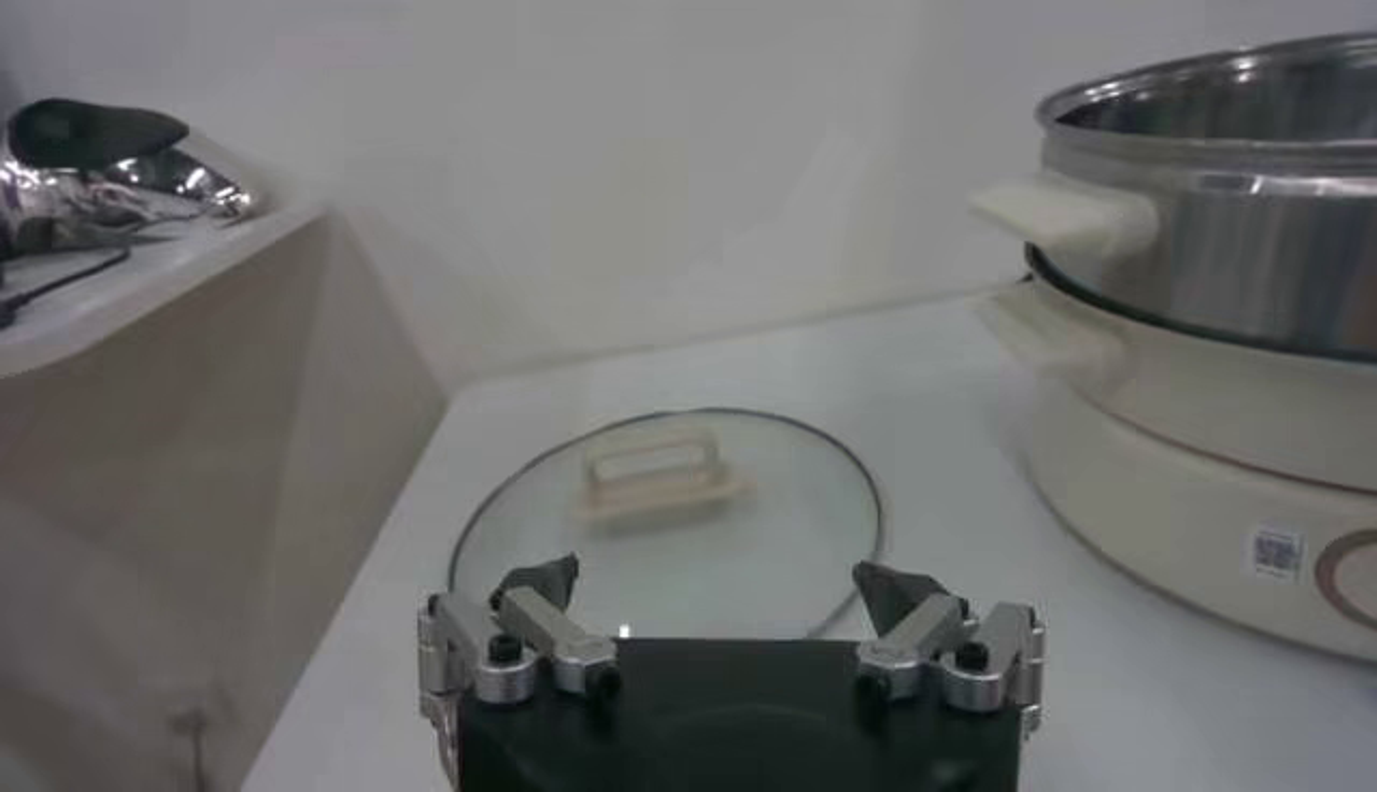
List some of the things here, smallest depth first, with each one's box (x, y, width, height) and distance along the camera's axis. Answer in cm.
- stainless steel steamer pot: [973, 34, 404, 328], 24.8 cm
- white electric cooker: [983, 280, 394, 379], 29.3 cm
- glass pot lid: [450, 407, 434, 232], 45.9 cm

